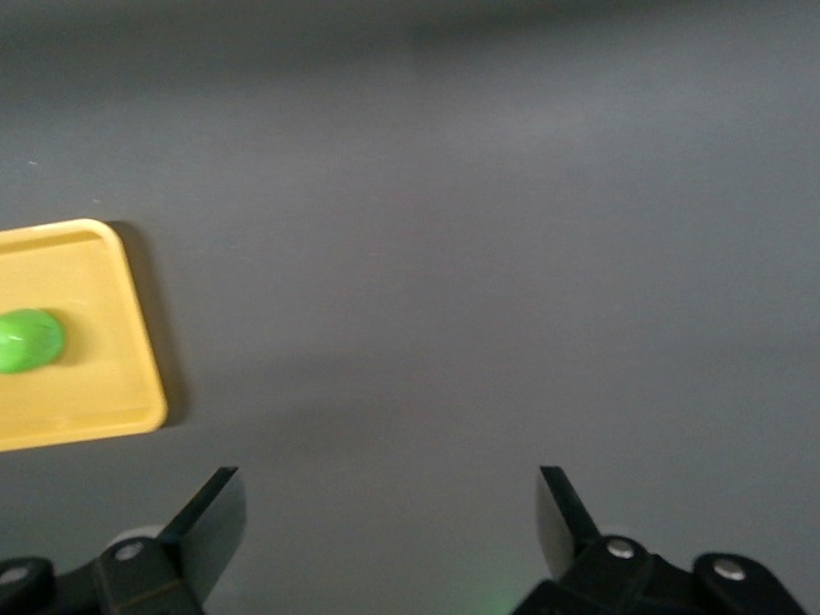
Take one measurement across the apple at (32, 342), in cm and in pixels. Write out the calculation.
True span ≈ 7.2 cm
Edge pixels: (32, 309), (32, 369)
Apparent span = 369 − 309 = 60 px
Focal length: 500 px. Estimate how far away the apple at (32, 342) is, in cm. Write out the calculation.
Depth = focal length × true span ÷ apparent span = 500 × 7.2 ÷ 60 = 60.0 cm
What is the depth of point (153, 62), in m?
0.54
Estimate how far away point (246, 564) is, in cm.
67.6
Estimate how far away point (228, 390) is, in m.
0.62
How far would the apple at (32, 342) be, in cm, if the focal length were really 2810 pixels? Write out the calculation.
Depth = focal length × true span ÷ apparent span = 2810 × 7.2 ÷ 60 = 337.2 cm
